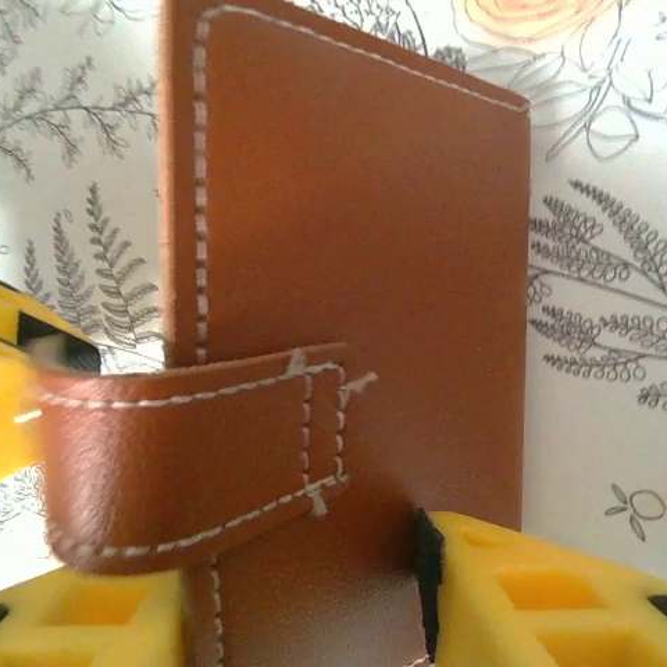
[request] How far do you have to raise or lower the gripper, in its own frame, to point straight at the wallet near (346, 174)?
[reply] Up: 6.0 cm.
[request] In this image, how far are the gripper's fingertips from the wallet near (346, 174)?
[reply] Roughly 6.0 cm.
